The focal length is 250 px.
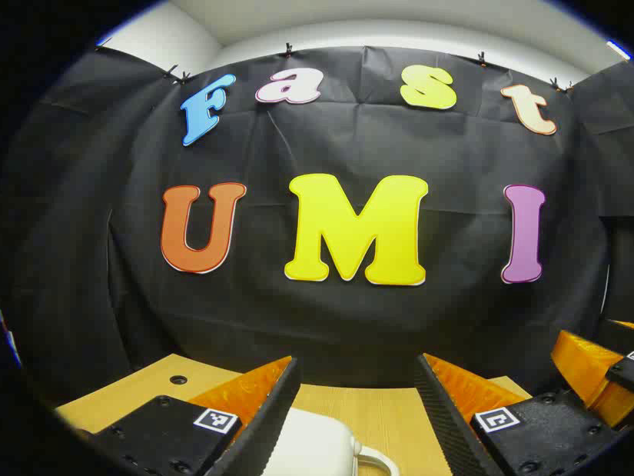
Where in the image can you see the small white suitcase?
[303, 468]

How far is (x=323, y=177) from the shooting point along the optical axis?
2.066ft

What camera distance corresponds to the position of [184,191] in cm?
70.5

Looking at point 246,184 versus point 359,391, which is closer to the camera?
point 359,391

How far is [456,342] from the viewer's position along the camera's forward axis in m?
0.53

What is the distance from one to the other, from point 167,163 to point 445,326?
1067 mm

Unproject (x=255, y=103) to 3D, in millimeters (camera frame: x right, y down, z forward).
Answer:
(-228, -510, 697)

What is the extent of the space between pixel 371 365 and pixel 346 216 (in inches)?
17.85

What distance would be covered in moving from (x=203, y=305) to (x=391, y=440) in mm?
628

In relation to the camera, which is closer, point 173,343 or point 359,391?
point 359,391

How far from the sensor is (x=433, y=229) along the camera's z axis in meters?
0.57

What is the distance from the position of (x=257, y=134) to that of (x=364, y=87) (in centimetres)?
37.1

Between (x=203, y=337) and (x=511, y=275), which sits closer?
(x=511, y=275)

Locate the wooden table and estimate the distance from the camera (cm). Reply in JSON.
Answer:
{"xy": [372, 414], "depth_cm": 42.7}

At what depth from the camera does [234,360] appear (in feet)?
2.05

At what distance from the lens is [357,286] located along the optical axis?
58.6cm

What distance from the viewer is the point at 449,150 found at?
0.59m

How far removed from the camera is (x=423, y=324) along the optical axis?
548 mm

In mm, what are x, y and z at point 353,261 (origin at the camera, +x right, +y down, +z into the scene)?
(89, 66, 592)
